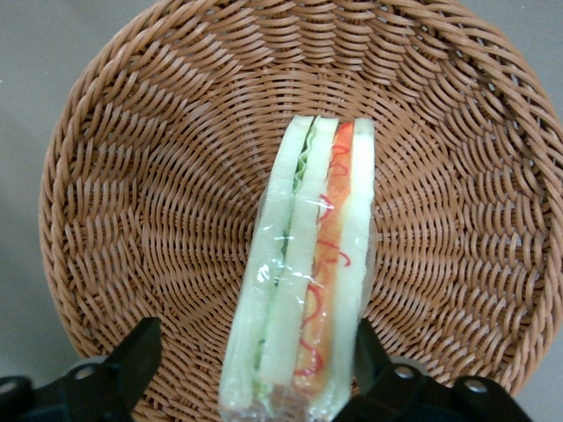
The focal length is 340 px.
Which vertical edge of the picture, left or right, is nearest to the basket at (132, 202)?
left
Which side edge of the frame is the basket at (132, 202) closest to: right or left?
left
